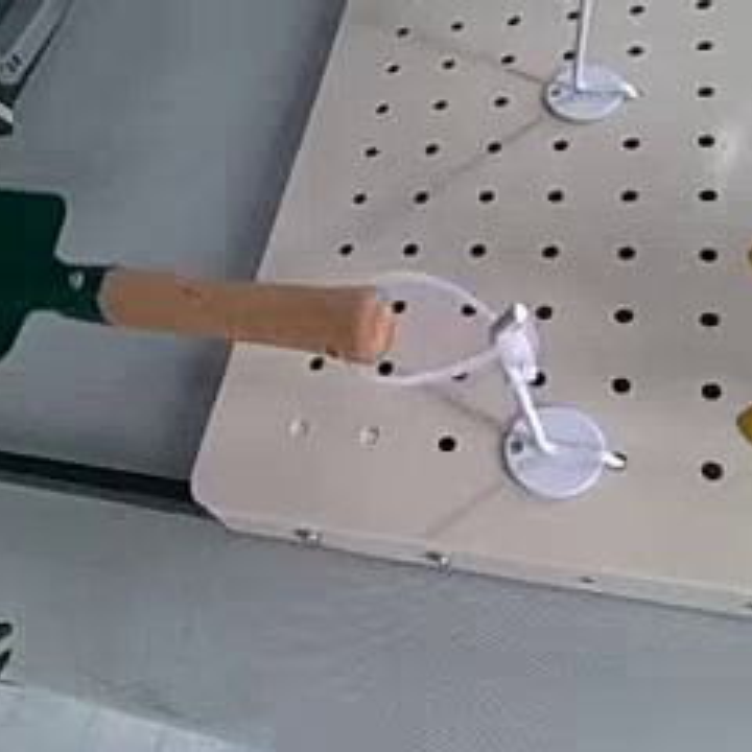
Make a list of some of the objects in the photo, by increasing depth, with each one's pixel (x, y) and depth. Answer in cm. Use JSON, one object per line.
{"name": "white metal hook", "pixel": [515, 330], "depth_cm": 15.8}
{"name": "yellow handle", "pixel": [355, 324], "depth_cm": 16.8}
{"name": "white metal hook", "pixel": [584, 92], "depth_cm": 30.3}

